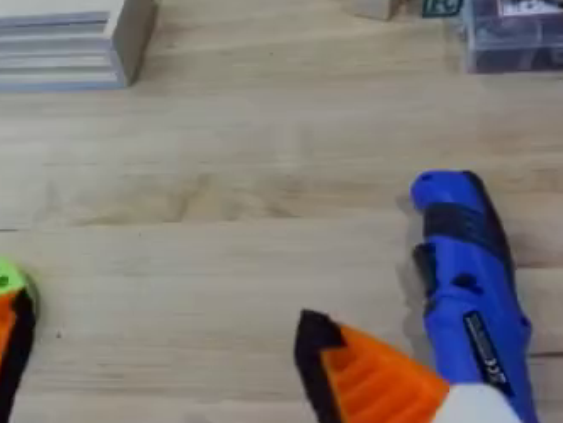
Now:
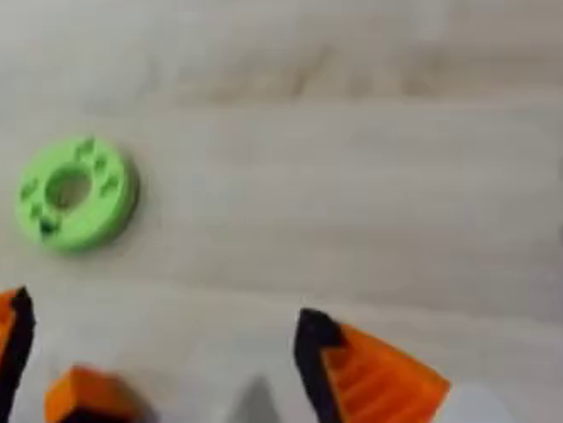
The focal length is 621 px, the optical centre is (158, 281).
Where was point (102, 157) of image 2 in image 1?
[4, 276]
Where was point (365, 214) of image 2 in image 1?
[245, 317]
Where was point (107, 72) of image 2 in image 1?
[7, 199]
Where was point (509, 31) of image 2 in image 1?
[345, 165]
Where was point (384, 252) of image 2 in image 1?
[263, 348]
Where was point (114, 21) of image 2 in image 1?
[13, 156]
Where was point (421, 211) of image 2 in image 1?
[291, 312]
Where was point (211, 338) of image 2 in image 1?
out of view
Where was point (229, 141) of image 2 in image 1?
[122, 258]
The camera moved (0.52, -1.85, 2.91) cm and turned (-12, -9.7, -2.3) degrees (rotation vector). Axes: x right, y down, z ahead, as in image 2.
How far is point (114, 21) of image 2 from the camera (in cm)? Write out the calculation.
Same point in image 1: (13, 156)
Lens distortion: small
With the camera's turn undone = (13, 156) rotated by (12, 9.7, 2.3) degrees = (123, 13)
Shift in x = 123 - 114 = 9 px, too small to triangulate
Depth by eye ≈ 49.4 cm
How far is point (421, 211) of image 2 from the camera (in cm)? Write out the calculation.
Same point in image 1: (291, 312)
Lens distortion: small
With the camera's turn undone = (291, 312) rotated by (12, 9.7, 2.3) degrees = (410, 187)
Shift in y = 187 - 211 = -24 px
Pixels from centre = 187 - 281 = -94 px
Depth = (focal length * move down - pixels from centre * move ahead) / shift = (621 * (-1.85) - (-94) * 2.91) / (-24) = (-1148.85 - (-273.54)) / (-24) = -875.31 / (-24) = 36.5 cm
